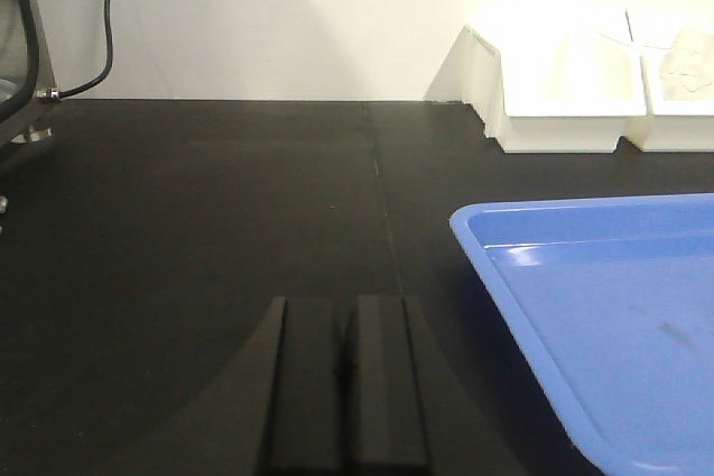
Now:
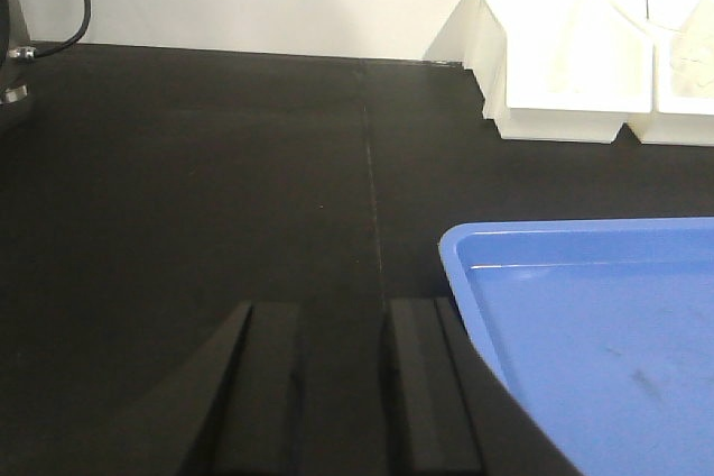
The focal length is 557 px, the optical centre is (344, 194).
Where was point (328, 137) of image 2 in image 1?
[337, 157]
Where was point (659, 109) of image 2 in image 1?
[654, 112]
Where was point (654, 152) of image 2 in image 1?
[657, 158]
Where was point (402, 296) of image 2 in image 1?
[418, 273]
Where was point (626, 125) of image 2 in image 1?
[624, 137]
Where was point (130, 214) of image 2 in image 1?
[145, 218]
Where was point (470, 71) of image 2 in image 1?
[469, 105]
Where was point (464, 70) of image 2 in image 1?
[463, 105]
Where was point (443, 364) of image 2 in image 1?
on the gripper
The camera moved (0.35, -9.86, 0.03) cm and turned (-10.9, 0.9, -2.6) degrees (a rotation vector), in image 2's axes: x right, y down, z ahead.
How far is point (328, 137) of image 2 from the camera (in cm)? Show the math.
In image 1: (337, 157)
Lens distortion: small
Corrected for the turn = (337, 157) rotated by (10.9, -0.9, 2.6) degrees = (332, 47)
Shift in y = 47 - 137 = -90 px
Pixels from centre = 47 - 194 = -147 px
Depth = (focal length × move down - pixels from centre × move ahead) / shift = (557 × (-9.86) - (-147) × 0.03) / (-90) = (-5492.02 - (-4.41)) / (-90) = -5487.61 / (-90) = 61.0 cm
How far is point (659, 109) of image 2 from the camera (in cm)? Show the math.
In image 1: (654, 112)
Lens distortion: small
Corrected for the turn = (654, 112) rotated by (10.9, -0.9, 2.6) degrees = (662, 15)
Shift in y = 15 - 109 = -94 px
Pixels from centre = 15 - 194 = -179 px
Depth = (focal length × move down - pixels from centre × move ahead) / shift = (557 × (-9.86) - (-179) × 0.03) / (-94) = (-5492.02 - (-5.37)) / (-94) = -5486.65 / (-94) = 58.4 cm
